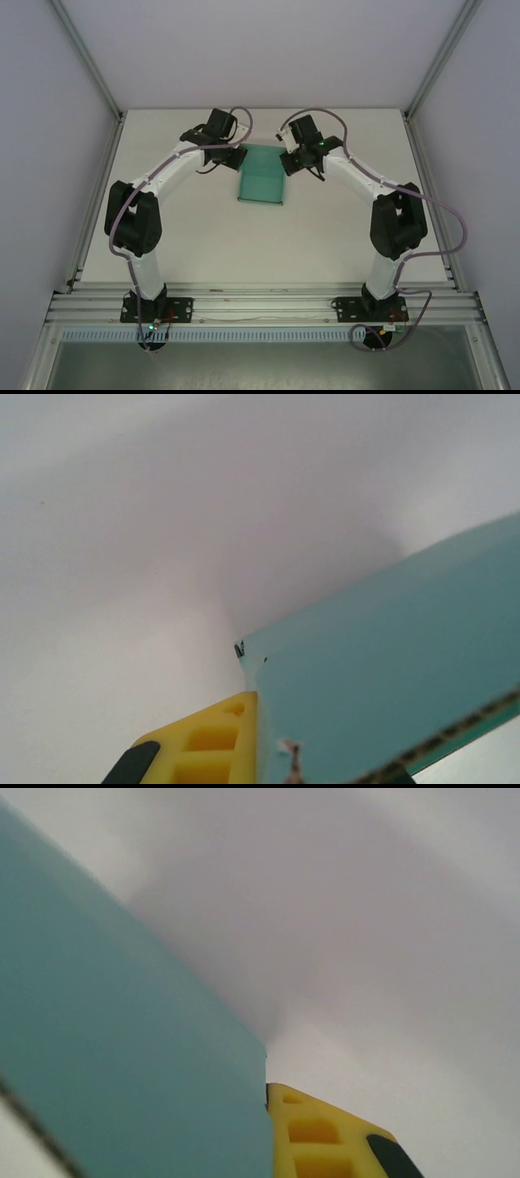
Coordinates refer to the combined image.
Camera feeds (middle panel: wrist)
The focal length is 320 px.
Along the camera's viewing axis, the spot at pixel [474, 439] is 264 millimetres out.
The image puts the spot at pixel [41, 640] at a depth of 220 millimetres.
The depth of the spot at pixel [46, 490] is 233 millimetres.
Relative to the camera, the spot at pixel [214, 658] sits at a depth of 227 millimetres.
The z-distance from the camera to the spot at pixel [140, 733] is 217 millimetres.
